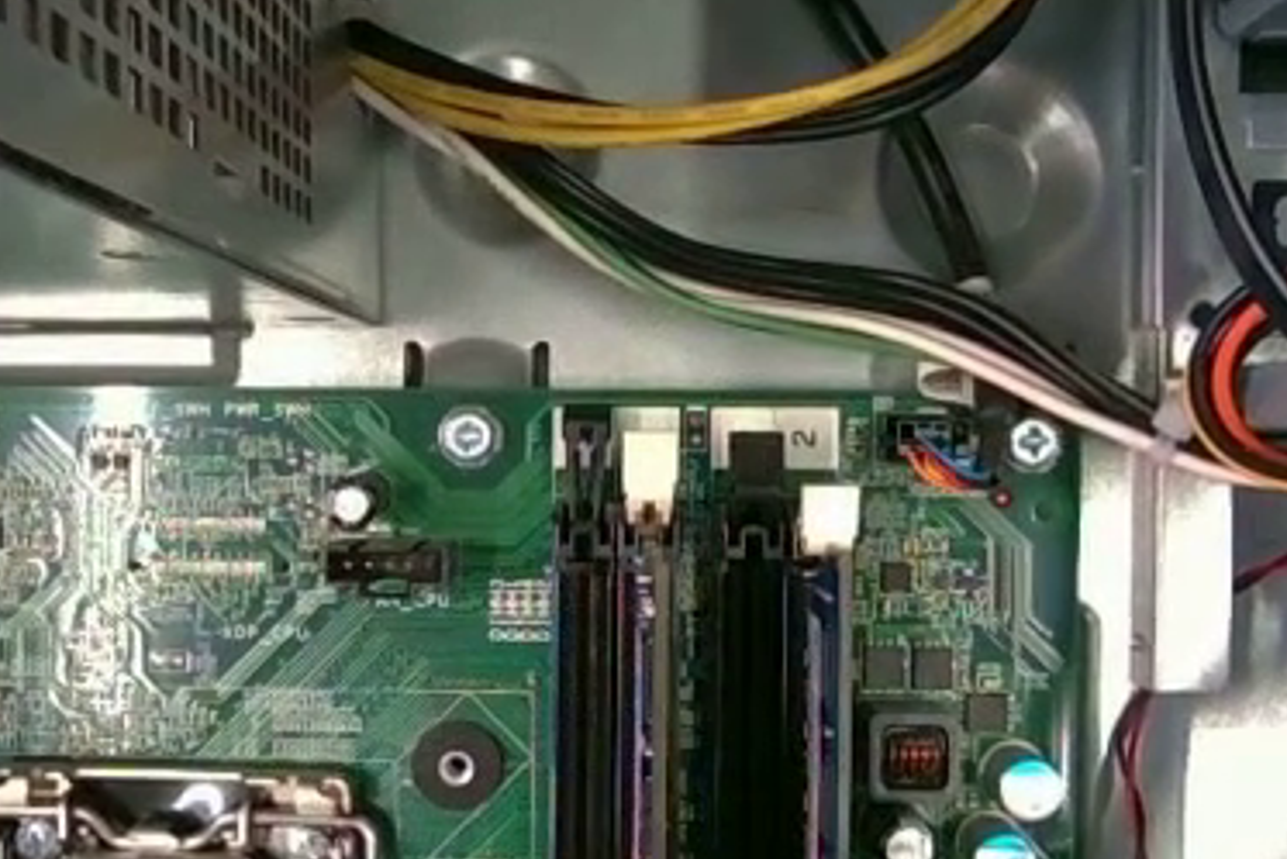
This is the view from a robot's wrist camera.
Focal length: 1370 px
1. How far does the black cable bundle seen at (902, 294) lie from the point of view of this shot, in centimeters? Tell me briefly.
The depth is 17.3 cm.
